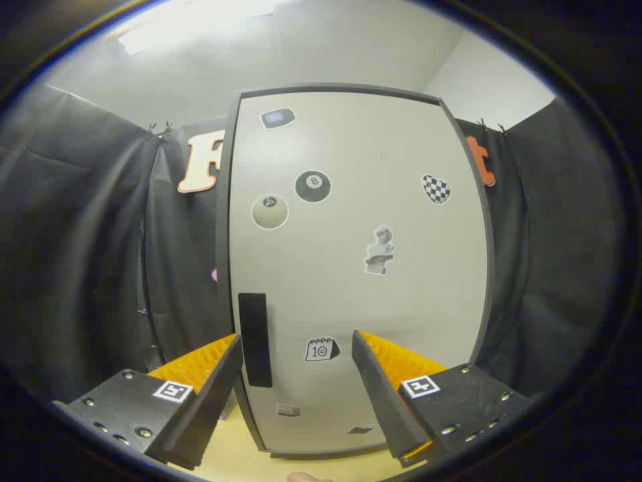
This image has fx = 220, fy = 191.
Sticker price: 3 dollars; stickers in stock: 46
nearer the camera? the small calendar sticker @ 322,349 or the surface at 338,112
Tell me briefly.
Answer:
Going with the small calendar sticker @ 322,349.
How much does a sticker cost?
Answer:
3 dollars
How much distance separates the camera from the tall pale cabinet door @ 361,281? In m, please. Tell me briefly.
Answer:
It's roughly 0.230 m from the lens.
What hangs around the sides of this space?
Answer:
Black curtains or sheeting
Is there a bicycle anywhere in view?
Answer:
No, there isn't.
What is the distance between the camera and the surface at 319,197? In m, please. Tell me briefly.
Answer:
It's roughly 0.243 m from the lens.
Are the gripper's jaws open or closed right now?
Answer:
The gripper is open.
